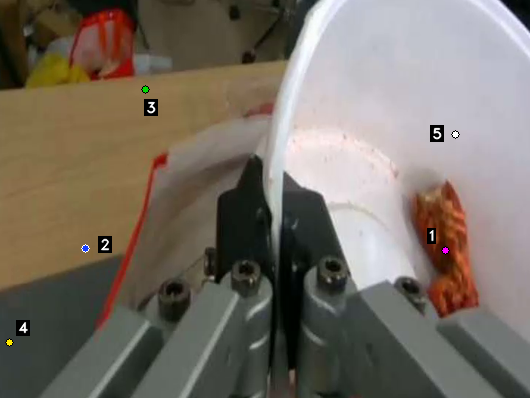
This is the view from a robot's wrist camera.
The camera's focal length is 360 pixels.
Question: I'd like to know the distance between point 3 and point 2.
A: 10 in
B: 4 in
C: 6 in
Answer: A

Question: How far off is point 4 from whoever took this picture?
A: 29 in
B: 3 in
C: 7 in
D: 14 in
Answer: D

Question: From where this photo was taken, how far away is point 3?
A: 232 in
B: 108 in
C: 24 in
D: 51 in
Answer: C

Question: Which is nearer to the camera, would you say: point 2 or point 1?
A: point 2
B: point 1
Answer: B

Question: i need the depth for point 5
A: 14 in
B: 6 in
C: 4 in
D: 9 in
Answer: D

